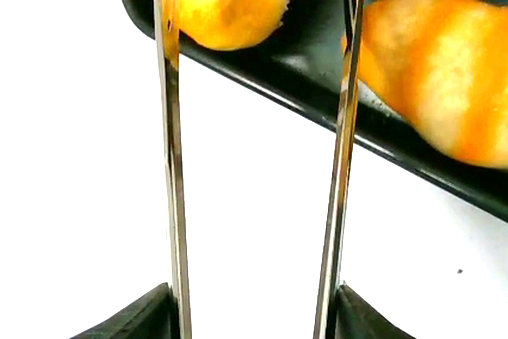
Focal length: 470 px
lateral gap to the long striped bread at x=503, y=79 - Right by 8.8 centimetres.
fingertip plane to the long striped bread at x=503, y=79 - 6.8 centimetres.
